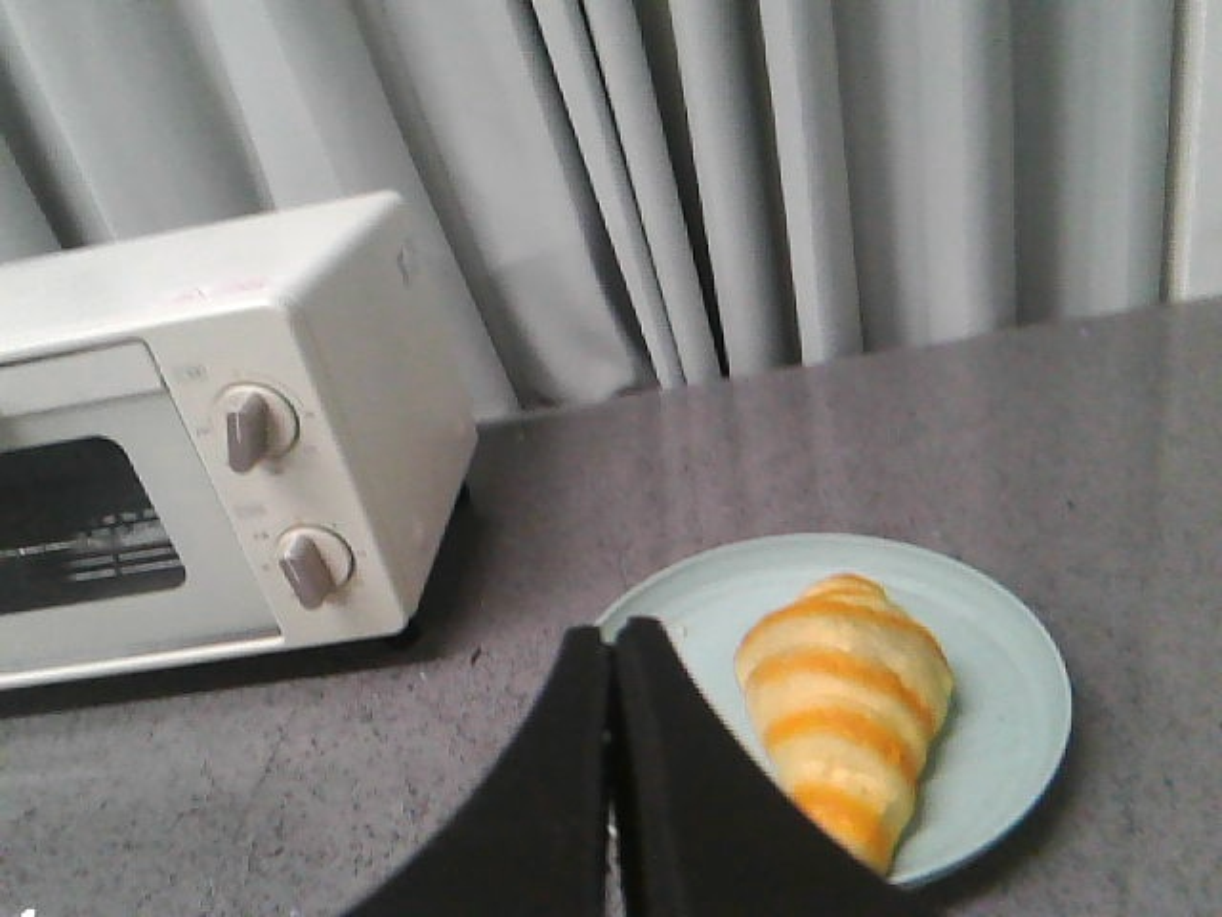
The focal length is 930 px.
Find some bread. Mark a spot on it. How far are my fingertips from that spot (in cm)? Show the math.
Where the fingertips would meet: pixel (623, 692), depth ≈ 11.7 cm
Bread: pixel (846, 682), depth ≈ 34.7 cm
Forward = object depth − fingertip depth = 34.7 − 11.7 = 23.0 cm
Right of the fingertips ≈ 8.4 cm
Down from the fingertips ≈ 5.9 cm
Distance = √(forward² + right² + down²) = √(23.0² + 8.4² + 5.9²) = 25.2 cm
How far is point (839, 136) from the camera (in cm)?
66.5
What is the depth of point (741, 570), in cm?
46.8
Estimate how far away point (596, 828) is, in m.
0.071
